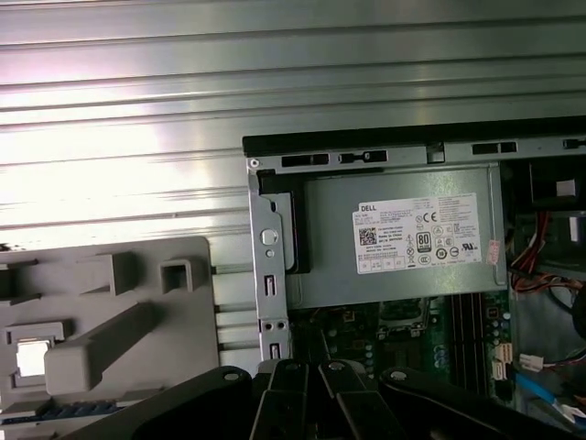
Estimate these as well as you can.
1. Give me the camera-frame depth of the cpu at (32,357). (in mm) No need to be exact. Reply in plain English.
Depth: 347 millimetres.
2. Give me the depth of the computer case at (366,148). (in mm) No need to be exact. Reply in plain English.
Depth: 208 millimetres.
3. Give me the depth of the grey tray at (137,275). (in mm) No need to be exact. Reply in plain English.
Depth: 364 millimetres.
